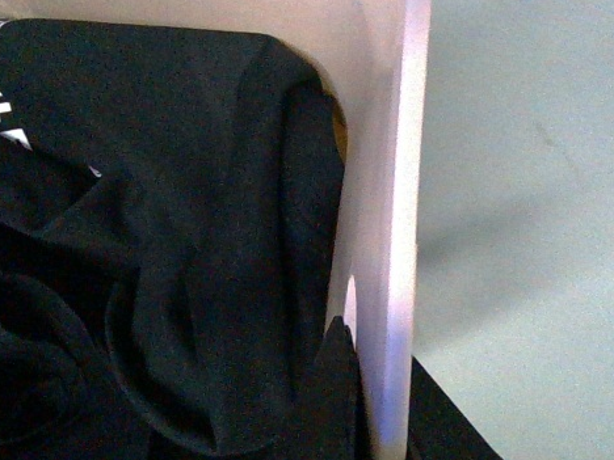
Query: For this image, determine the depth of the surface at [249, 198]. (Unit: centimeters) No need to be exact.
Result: 18
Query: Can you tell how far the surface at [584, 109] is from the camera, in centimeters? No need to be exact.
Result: 35
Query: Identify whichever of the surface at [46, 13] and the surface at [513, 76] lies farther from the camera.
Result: surface at [513, 76]
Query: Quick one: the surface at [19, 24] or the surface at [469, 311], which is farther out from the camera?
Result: surface at [469, 311]
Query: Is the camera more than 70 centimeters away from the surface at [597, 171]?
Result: No.
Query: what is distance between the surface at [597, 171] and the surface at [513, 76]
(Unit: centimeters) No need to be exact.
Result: 8
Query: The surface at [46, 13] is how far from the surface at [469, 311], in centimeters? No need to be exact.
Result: 29
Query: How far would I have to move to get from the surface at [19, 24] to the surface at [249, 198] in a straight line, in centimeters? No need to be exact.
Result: 13
